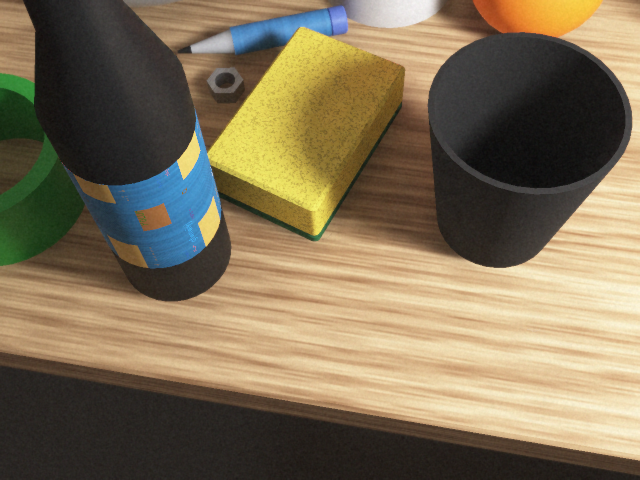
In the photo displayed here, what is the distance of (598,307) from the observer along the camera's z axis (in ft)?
1.349

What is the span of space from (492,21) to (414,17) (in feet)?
0.173

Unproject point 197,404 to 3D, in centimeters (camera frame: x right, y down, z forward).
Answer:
(-20.6, 27.6, 133.3)

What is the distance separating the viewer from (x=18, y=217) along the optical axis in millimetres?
404

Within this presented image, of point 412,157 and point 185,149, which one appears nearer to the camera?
point 185,149

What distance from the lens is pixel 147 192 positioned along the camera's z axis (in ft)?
1.074

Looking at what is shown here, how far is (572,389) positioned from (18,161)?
333 millimetres

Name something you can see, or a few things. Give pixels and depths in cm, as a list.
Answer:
- cup (520, 139): 42.5 cm
- nut (224, 78): 48.5 cm

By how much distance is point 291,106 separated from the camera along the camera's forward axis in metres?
0.434

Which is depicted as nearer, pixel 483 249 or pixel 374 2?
pixel 483 249

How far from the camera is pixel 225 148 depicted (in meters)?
0.422

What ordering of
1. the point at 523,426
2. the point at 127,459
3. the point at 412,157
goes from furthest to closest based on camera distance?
the point at 127,459, the point at 412,157, the point at 523,426

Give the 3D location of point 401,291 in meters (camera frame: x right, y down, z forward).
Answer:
(0.043, 0.027, 0.419)

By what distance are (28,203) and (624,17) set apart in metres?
0.377

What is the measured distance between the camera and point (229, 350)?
0.406 m

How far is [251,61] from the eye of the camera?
0.497 metres

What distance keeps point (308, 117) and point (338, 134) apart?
2.0 centimetres

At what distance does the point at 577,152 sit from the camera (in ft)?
1.302
